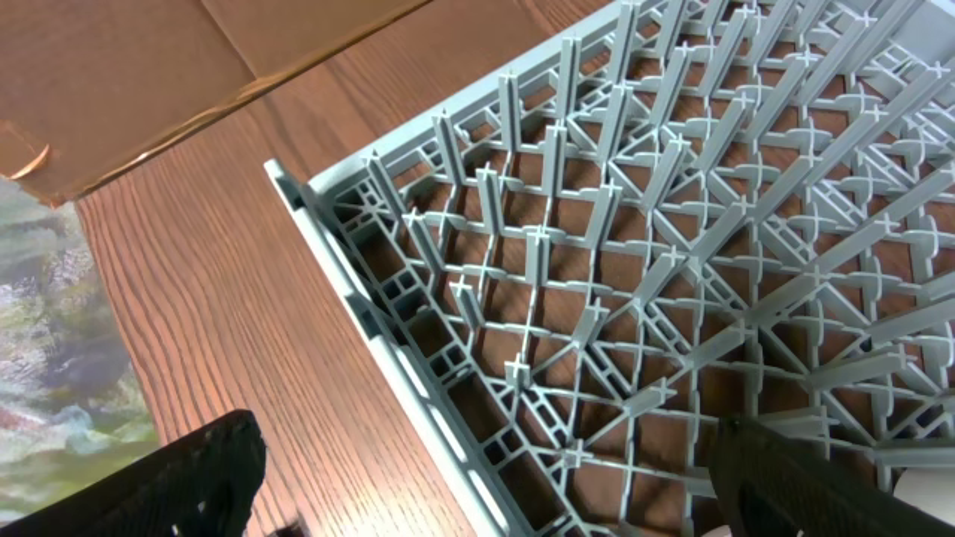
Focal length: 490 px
Q1. Suppose you drive the end effector forward by 41 centimeters. Would you still come up short of the dish rack at (627, 269)?
A1. No

Q2. What lateral correction lines the TCP up with the dish rack at (627, 269)?
A2. Right by 10.8 centimeters

